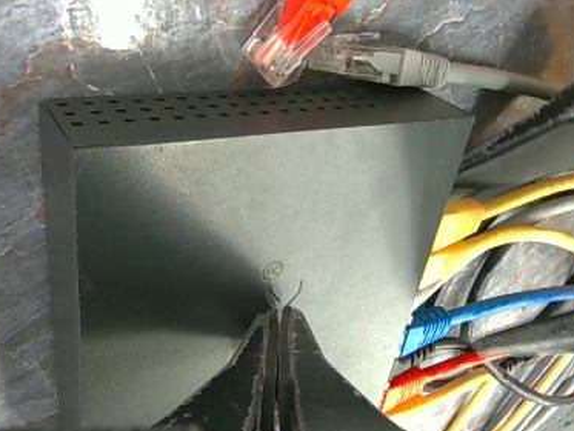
Straight-line distance, the spot at pixel column 13, row 76 to the spot at pixel column 168, row 40, in cm? A rough figure will do. Format: JSON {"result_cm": 3}
What's the camera depth reading for the spot at pixel column 13, row 76, in cm? A rough figure will do. Format: JSON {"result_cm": 11}
Which is closer: the spot at pixel column 123, row 180, the spot at pixel column 194, row 371? Format: JSON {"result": "spot at pixel column 123, row 180"}
What's the depth to the spot at pixel column 423, row 174, in cm? A rough figure will do. Format: JSON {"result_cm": 15}
